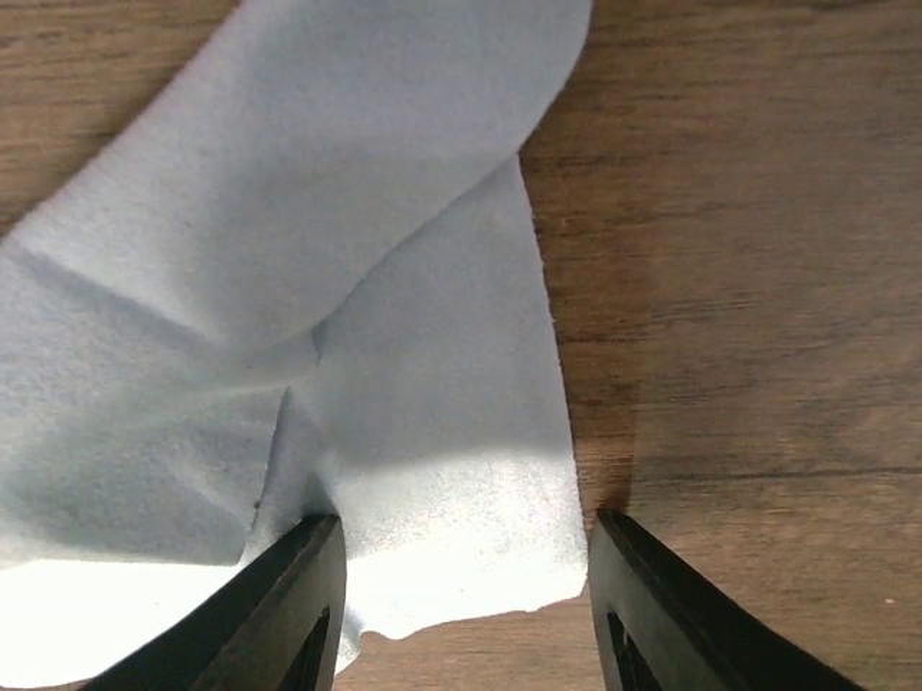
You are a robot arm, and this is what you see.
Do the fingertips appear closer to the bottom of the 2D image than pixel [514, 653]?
No.
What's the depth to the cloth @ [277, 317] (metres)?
0.070 meters.
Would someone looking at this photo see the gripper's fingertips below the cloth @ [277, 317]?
Yes.
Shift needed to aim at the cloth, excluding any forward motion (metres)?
0.024 meters to the left, then 0.045 meters up.
